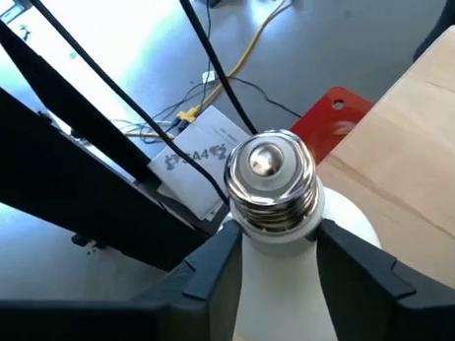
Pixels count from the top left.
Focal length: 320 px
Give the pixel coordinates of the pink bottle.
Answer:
I can't answer that: there isn't a pink bottle in the photo.
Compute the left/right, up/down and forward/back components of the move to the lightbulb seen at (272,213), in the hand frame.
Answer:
5 millimetres to the left; 15 millimetres up; 12 millimetres back.
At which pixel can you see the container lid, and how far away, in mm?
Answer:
I can't see the container lid here.
